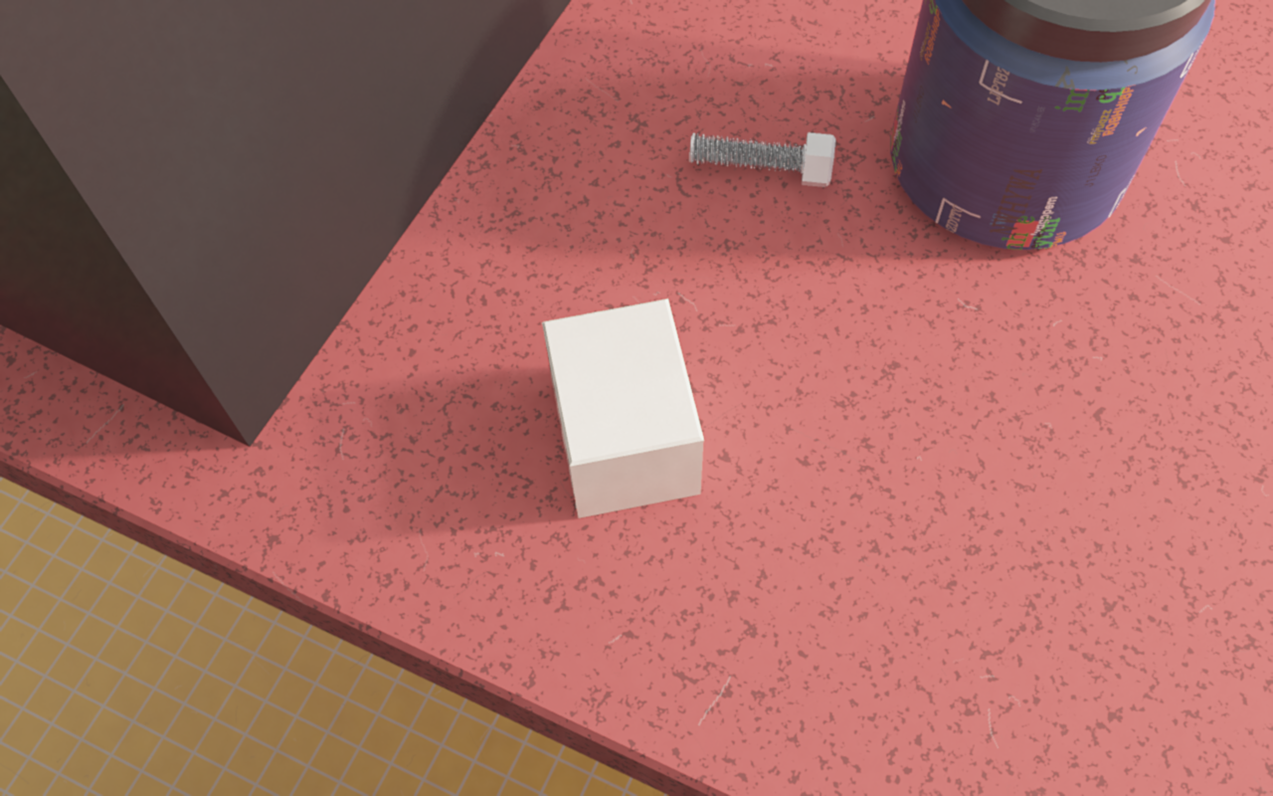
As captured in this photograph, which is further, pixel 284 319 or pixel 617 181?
pixel 617 181

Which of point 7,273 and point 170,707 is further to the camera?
point 170,707

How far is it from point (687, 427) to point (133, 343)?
0.502ft

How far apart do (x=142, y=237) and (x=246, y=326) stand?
59mm

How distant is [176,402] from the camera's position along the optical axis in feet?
1.24

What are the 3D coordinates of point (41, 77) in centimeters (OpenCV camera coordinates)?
(-11.6, -6.3, 24.7)

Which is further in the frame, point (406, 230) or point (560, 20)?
point (560, 20)

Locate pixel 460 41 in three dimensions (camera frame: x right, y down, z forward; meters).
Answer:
(-0.055, -0.112, 0.397)

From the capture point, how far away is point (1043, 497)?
0.37 meters

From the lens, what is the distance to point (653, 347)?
1.145 ft

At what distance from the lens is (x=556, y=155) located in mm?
428

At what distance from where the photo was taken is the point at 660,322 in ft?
1.16

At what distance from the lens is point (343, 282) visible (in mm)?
391

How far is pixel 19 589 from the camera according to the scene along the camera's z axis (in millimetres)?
1136

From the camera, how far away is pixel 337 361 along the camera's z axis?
392 millimetres

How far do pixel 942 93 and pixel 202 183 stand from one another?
204mm
